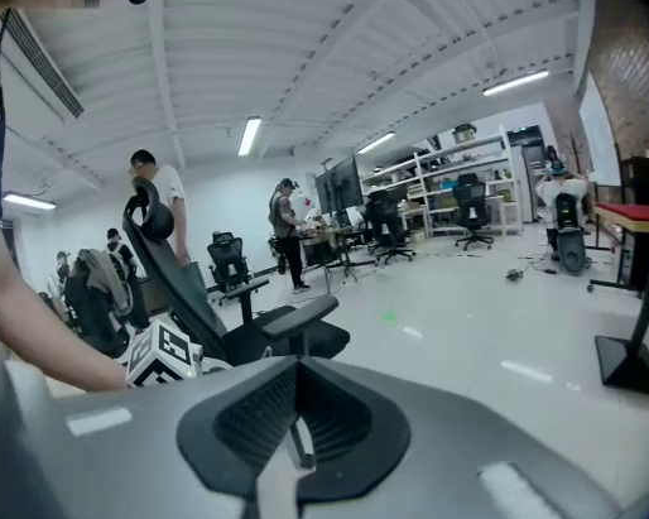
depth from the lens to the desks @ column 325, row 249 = 3.82m
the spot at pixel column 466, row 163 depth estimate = 3.07m
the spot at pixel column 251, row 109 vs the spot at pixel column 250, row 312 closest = the spot at pixel column 250, row 312
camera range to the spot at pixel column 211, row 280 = 3.49m
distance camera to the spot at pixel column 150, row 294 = 2.50m
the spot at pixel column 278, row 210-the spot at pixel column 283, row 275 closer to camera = the spot at pixel column 278, row 210
